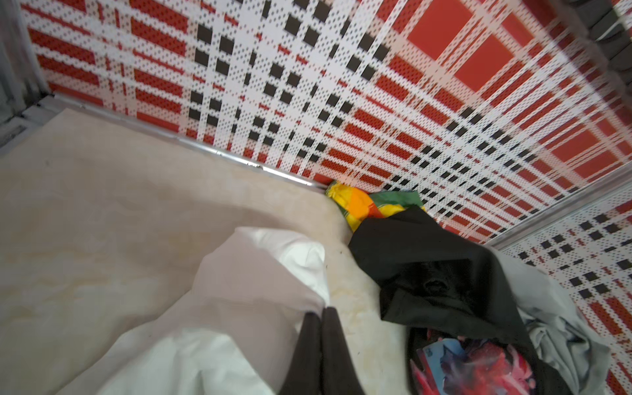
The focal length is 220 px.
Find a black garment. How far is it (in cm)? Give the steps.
Location: (439, 276)
Edges: (408, 339), (508, 284)
Size in the image = √((508 − 408)² + (339 − 284)²) = 114 px
Actual size ≈ 18.7 cm
Depth = focal length × actual size ÷ size in the image = 220 × 18.7 ÷ 114 = 36.1 cm
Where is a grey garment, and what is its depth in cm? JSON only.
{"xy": [569, 346], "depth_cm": 38.7}
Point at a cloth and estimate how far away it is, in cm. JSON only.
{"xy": [360, 206], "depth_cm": 49.4}
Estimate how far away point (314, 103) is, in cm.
41.8
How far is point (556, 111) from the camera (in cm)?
45.4
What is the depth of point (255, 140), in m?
0.47
